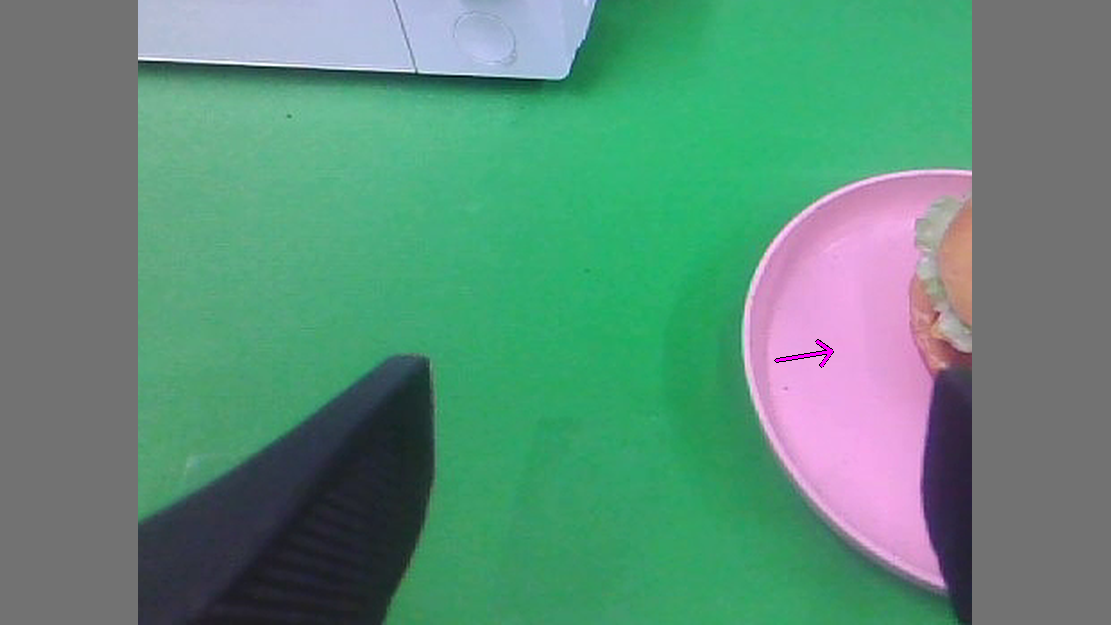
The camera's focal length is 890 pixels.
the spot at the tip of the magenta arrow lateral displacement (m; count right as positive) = 0.070
